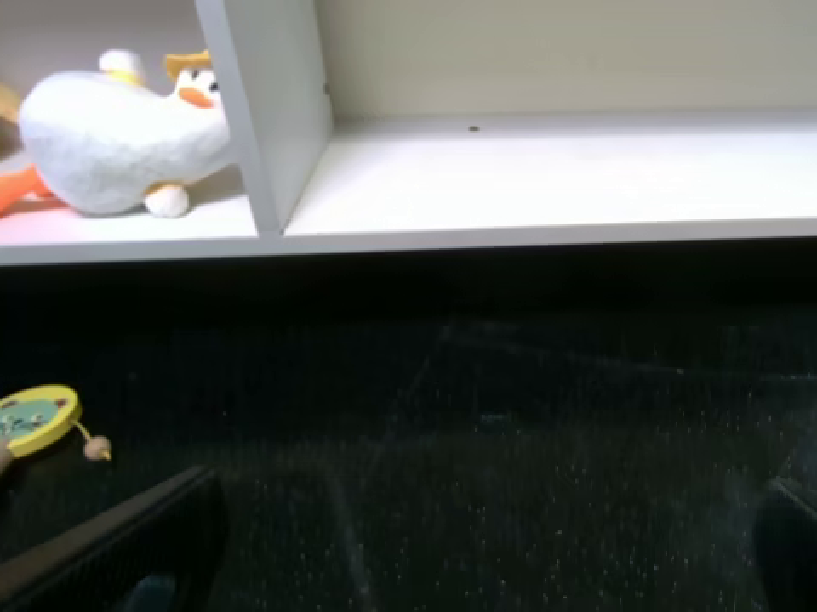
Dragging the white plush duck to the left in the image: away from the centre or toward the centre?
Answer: away from the centre
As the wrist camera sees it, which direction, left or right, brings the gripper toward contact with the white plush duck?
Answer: left
